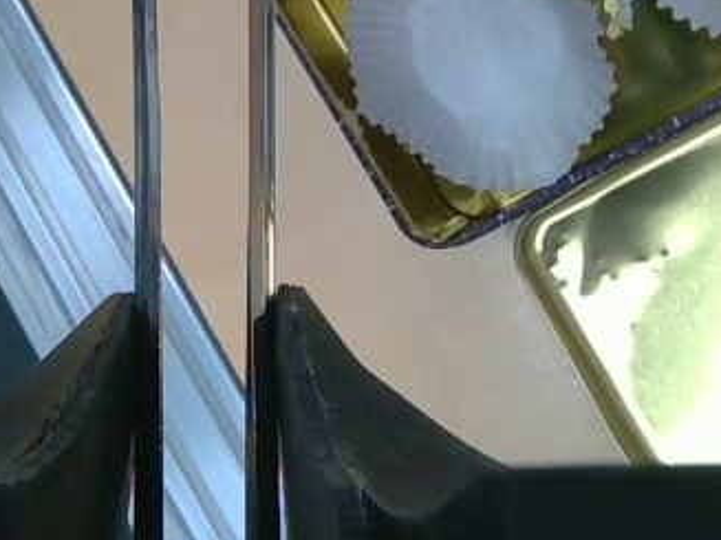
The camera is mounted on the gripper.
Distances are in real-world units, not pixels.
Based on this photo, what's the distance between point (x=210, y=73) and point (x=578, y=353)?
About 16.9cm, straight-line.
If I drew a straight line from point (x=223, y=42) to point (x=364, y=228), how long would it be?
The distance is about 9.0cm.
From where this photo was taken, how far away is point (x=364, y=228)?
32.7cm or so.
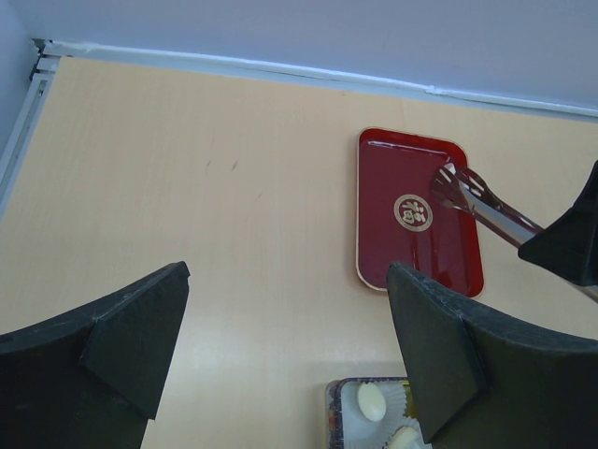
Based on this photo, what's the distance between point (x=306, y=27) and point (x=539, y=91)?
About 42.1cm, straight-line.
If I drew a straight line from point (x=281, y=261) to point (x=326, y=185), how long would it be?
The distance is about 12.3cm.
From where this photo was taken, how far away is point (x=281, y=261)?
43.4cm or so.
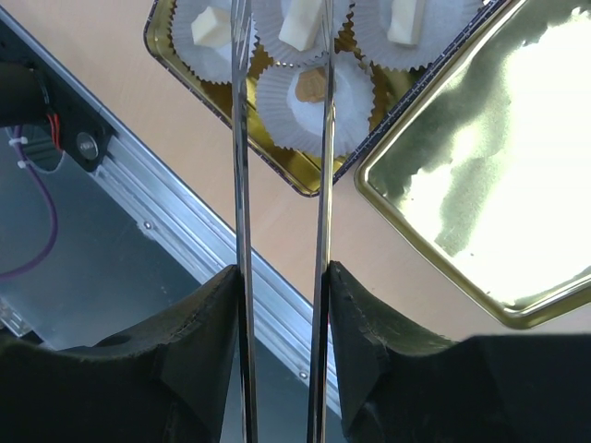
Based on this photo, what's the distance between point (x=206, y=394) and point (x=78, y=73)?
About 39.7cm, straight-line.
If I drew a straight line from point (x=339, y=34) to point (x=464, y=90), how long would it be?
The distance is about 8.7cm.
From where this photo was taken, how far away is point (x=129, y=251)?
44.6cm or so.
